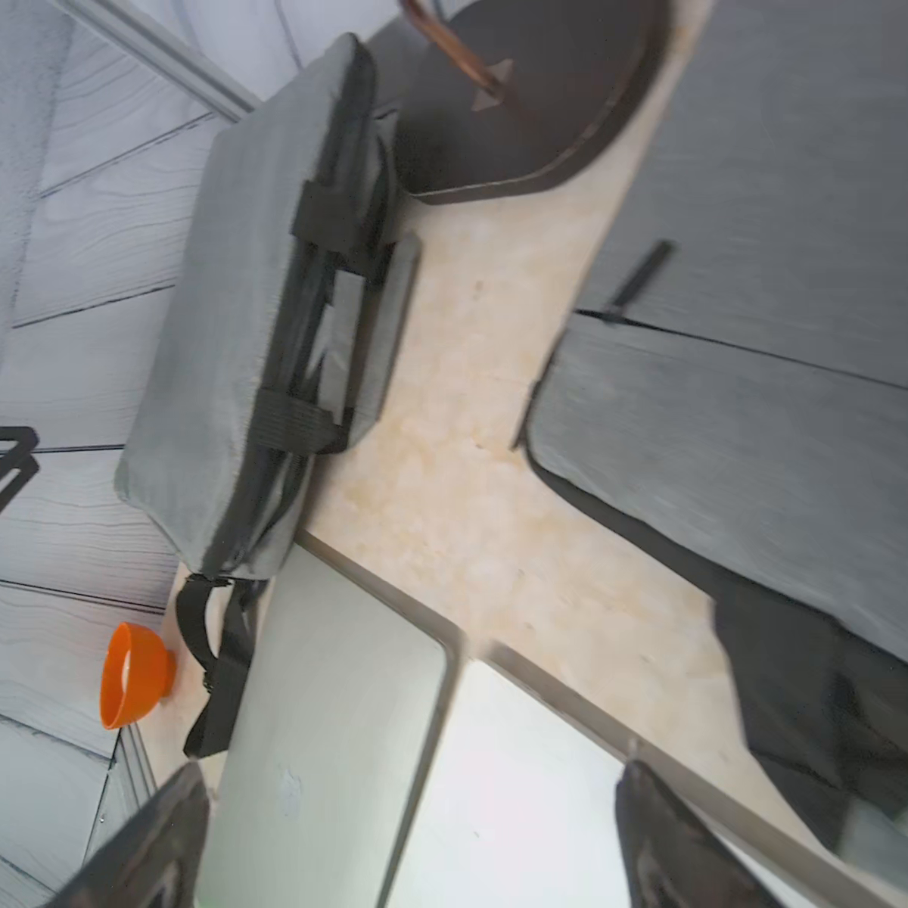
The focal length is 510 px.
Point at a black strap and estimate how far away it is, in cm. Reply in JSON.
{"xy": [227, 670], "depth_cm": 43.5}
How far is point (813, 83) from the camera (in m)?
0.166
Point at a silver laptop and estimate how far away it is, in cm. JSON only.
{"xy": [348, 673], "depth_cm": 33.1}
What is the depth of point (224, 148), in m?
0.496
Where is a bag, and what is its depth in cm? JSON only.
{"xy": [257, 395], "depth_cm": 34.3}
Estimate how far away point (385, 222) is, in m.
0.372
